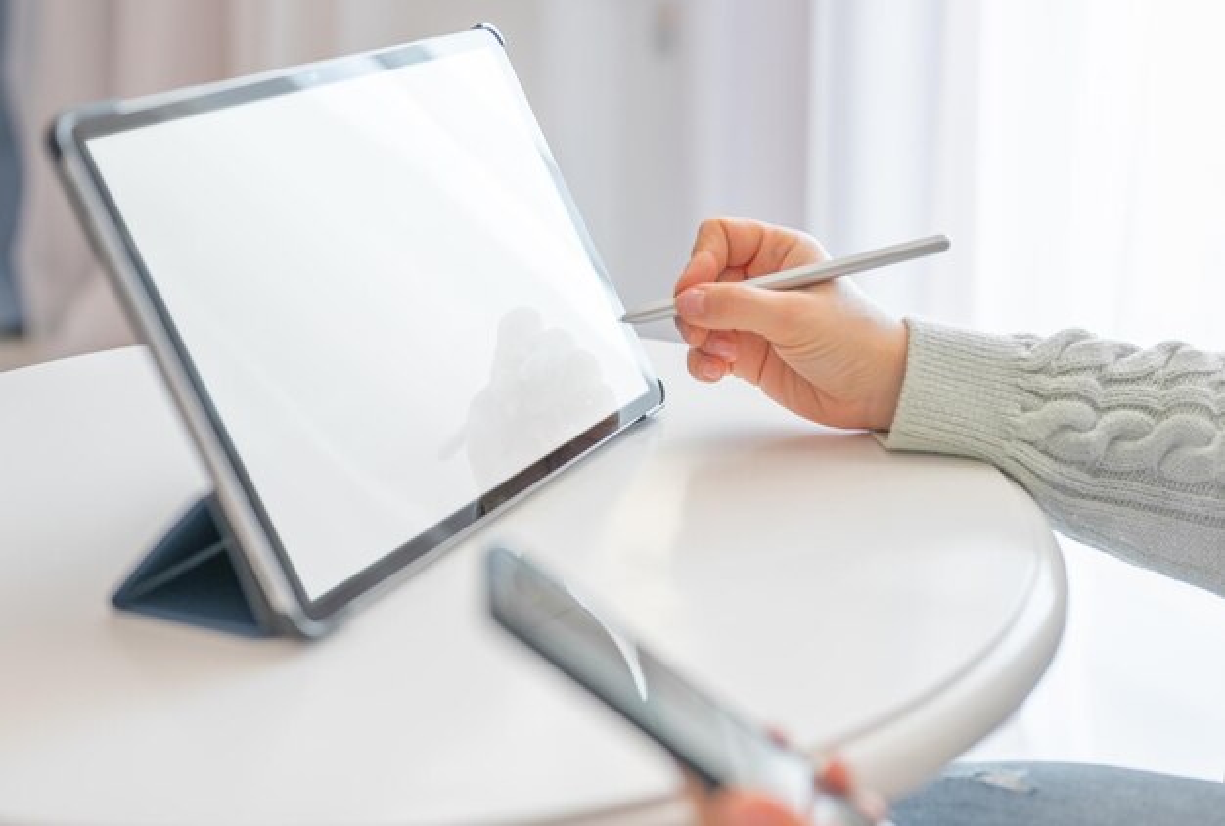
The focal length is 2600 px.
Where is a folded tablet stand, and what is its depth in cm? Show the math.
Position in the image: (198, 578)
Edge pixels: (147, 554), (276, 623)
Apparent size = √((276 − 147)² + (623 − 554)²) = 146 px
Actual size ≈ 4.8 cm
Depth = focal length × actual size / apparent size = 2600 × 4.8 / 146 = 85.5 cm
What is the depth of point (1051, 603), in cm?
86.0
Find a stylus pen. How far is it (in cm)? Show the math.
Position in the image: (809, 275)
Edge pixels: (621, 318), (946, 239)
Apparent size = √((946 − 621)² + (318 − 239)²) = 334 px
Actual size ≈ 13.1 cm
Depth = focal length × actual size / apparent size = 2600 × 13.1 / 334 = 102.0 cm
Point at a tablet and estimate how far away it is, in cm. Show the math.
Position in the image: (359, 304)
Edge pixels: (206, 87), (499, 504)
Apparent size = √((499 − 206)² + (504 − 87)²) = 510 px
Actual size ≈ 17.5 cm
Depth = focal length × actual size / apparent size = 2600 × 17.5 / 510 = 89.2 cm
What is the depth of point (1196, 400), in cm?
98.2
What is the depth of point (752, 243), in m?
1.068
